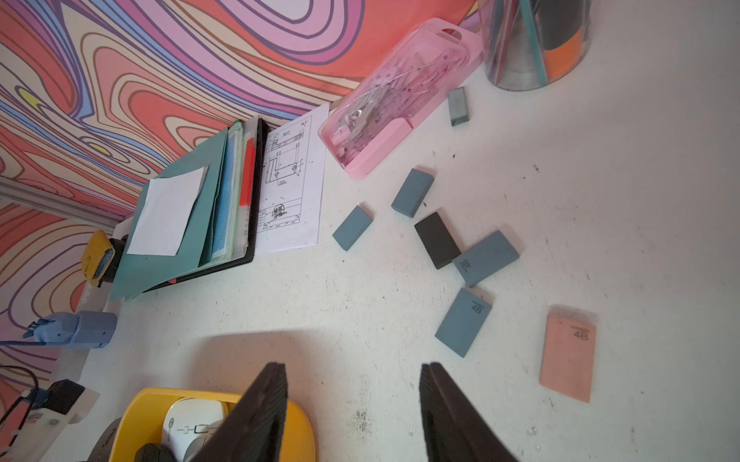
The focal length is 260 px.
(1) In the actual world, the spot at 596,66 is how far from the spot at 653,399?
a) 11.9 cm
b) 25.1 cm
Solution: b) 25.1 cm
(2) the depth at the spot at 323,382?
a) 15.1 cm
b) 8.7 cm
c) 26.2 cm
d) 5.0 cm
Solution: c) 26.2 cm
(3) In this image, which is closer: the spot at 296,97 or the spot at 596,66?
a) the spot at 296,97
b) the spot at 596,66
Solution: b) the spot at 596,66
